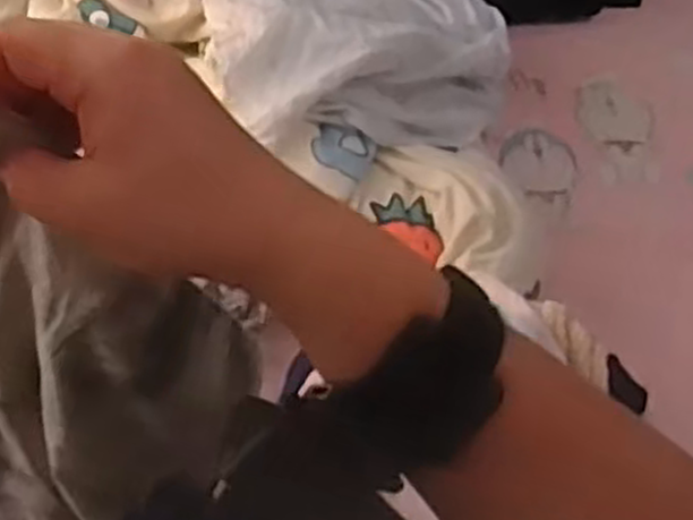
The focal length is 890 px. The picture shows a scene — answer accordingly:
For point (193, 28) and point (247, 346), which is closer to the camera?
point (247, 346)

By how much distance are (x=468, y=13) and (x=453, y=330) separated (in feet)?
2.656

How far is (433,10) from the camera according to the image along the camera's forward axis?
3.394 ft

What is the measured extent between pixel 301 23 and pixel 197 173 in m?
0.705

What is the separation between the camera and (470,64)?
103.5cm

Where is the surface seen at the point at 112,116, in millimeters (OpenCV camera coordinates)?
(-74, -45, 273)

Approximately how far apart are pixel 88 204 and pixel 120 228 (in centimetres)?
1.3

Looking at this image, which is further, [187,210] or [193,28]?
[193,28]

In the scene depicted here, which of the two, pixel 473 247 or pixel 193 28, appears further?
pixel 193 28

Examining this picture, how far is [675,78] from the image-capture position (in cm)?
119.9

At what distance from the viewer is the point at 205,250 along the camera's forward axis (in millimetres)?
290

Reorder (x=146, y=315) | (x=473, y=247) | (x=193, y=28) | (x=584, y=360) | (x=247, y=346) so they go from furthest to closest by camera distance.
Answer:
(x=193, y=28) → (x=473, y=247) → (x=584, y=360) → (x=247, y=346) → (x=146, y=315)

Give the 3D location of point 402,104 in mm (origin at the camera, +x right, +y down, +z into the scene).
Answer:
(62, -176, 1017)

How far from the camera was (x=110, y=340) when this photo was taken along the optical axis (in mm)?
378

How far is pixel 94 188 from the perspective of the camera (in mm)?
279

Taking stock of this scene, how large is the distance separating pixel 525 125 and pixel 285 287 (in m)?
0.916

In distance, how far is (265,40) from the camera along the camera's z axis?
0.947 metres

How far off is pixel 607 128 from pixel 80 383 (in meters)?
0.901

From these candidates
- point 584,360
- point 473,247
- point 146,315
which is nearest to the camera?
point 146,315

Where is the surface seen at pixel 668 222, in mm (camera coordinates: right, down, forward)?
(361, -48, 1097)

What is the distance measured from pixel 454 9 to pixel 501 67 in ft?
0.358

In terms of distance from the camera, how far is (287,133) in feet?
3.120

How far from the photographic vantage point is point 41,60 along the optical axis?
270 millimetres
